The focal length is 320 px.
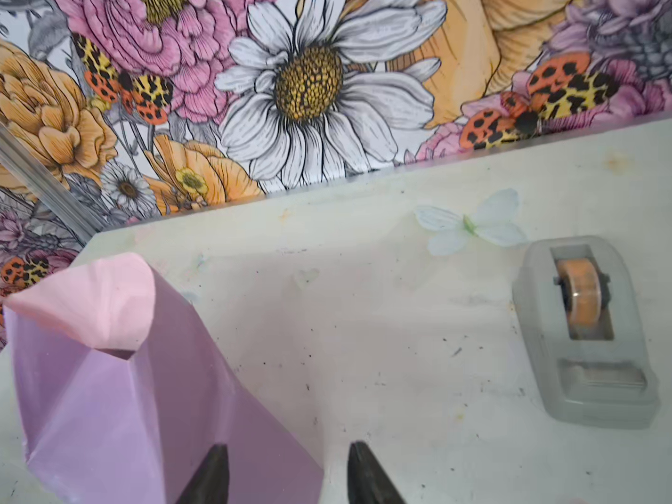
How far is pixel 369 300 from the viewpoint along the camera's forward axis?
0.343m

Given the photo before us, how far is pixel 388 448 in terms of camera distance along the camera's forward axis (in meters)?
0.245

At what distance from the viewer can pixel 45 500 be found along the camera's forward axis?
0.915ft

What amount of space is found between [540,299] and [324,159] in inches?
14.29

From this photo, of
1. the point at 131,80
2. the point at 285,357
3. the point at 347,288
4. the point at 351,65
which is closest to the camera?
the point at 285,357

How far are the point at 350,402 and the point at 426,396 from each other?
0.206 feet

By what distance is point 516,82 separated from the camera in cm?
42.7

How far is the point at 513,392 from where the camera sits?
0.253 meters

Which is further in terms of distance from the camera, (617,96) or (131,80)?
(131,80)

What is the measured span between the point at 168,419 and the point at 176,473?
2.1 cm

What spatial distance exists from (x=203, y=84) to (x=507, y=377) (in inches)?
19.76

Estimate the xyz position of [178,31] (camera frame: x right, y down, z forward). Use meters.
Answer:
(-0.213, -0.276, 0.419)

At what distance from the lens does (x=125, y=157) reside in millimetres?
577

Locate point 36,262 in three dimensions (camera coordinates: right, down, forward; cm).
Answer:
(-66.2, 1.8, 60.7)

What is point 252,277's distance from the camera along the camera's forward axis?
16.56 inches

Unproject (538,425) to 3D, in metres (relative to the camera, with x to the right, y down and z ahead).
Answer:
(0.139, 0.113, 0.236)

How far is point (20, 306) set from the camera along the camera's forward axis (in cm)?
15.9

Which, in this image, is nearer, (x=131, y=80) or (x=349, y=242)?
(x=349, y=242)

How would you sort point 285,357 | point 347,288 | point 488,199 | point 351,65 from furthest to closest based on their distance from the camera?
point 351,65, point 488,199, point 347,288, point 285,357

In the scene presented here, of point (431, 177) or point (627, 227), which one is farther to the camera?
point (431, 177)

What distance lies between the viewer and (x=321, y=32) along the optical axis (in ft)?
1.330

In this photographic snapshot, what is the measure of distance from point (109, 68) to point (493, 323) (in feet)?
1.994

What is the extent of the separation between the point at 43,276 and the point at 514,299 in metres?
0.866
